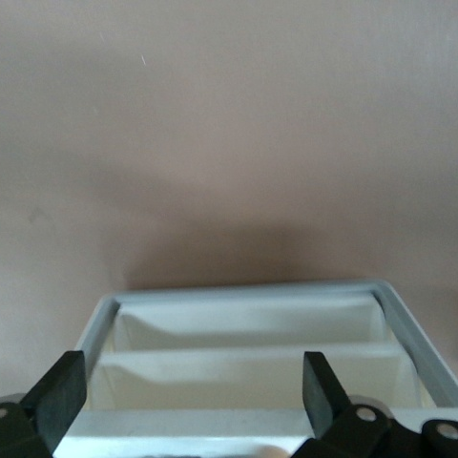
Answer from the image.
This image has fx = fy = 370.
How far must the fingertips go to be at the drawer fronts at pixel (244, 377)? Report lengths in cm. 15.6 cm
